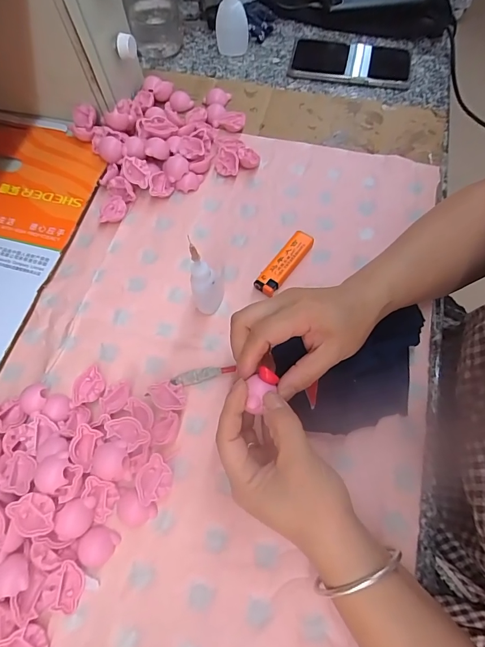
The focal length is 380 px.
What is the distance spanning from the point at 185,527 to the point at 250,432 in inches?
3.66

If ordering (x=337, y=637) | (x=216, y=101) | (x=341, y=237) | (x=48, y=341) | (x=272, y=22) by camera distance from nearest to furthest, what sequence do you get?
(x=337, y=637) → (x=48, y=341) → (x=341, y=237) → (x=216, y=101) → (x=272, y=22)

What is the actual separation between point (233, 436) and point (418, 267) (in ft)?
0.689

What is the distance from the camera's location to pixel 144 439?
1.020ft

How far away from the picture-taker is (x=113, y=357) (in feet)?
1.209

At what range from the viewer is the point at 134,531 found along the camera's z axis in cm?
30.7

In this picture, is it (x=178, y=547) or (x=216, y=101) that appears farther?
(x=216, y=101)

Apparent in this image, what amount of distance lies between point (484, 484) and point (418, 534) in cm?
7.6

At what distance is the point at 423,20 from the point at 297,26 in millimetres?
176

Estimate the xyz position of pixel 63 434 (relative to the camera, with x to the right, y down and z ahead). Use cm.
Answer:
(-15.1, 9.3, 32.1)

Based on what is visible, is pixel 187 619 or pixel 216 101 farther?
pixel 216 101

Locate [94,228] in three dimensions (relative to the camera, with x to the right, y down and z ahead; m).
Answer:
(-0.164, -0.104, 0.419)

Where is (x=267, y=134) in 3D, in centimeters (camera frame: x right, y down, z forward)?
(3.1, -23.8, 47.9)

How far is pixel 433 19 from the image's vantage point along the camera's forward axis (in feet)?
1.753

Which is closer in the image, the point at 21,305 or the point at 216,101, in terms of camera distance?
the point at 21,305

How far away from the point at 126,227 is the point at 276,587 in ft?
1.212

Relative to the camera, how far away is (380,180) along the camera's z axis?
443mm

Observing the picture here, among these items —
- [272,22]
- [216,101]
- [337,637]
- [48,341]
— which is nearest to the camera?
[337,637]

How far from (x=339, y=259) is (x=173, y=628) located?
35.4 cm

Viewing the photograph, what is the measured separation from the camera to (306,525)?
0.763 ft

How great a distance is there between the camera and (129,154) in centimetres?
42.8

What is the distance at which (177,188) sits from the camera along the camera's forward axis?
17.33 inches

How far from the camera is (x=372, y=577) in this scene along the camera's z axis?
0.230 meters
